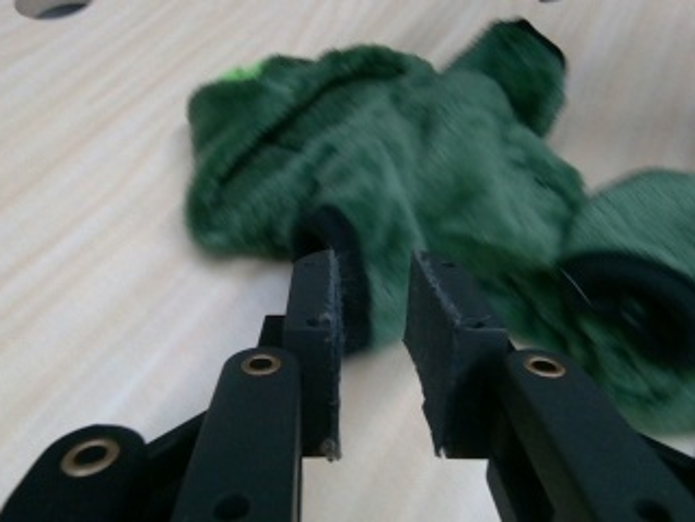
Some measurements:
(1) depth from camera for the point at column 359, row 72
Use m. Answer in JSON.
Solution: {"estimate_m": 0.210}
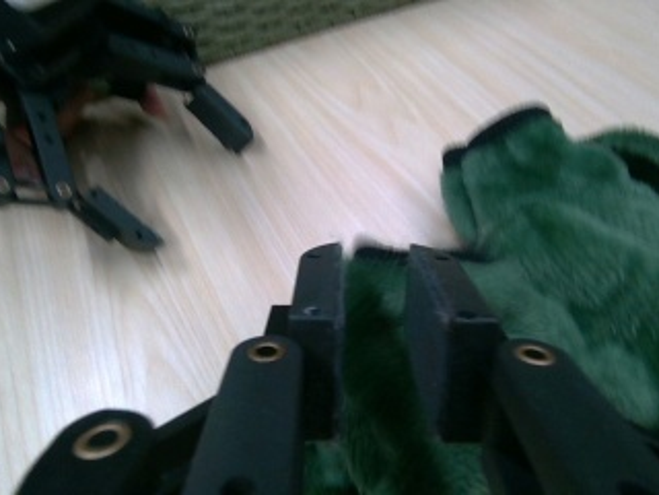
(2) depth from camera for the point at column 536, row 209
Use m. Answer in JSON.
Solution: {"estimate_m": 0.169}
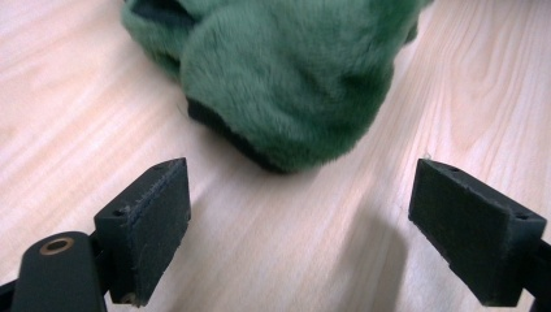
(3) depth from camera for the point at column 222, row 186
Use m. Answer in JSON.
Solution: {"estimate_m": 0.111}
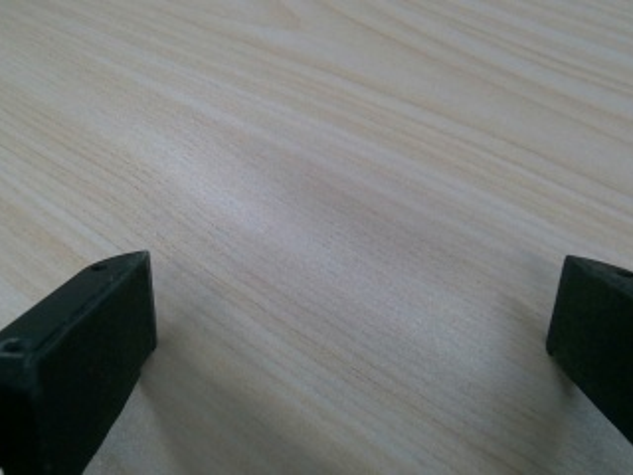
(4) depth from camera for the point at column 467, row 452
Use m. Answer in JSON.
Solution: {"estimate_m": 0.089}
